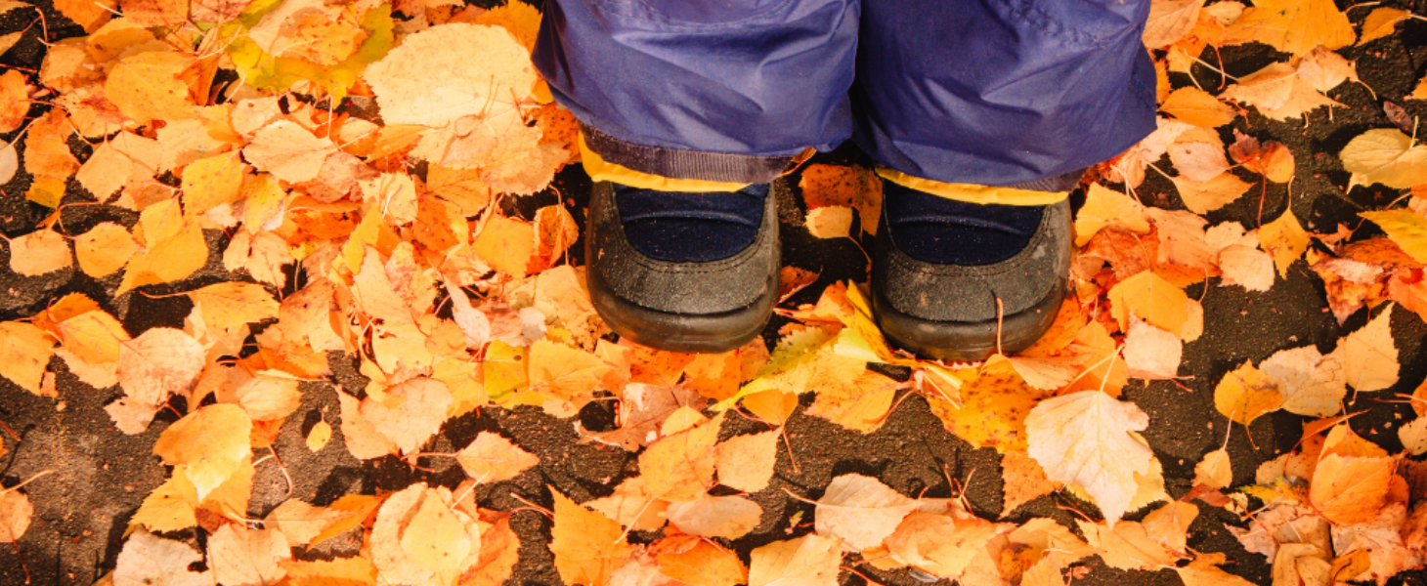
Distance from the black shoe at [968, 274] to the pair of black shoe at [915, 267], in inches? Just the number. 0.8
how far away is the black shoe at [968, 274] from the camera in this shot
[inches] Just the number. 14.9
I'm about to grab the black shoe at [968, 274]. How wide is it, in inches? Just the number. 3.3
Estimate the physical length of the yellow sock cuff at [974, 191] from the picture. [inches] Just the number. 3.1
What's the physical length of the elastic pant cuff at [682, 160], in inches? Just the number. 3.1
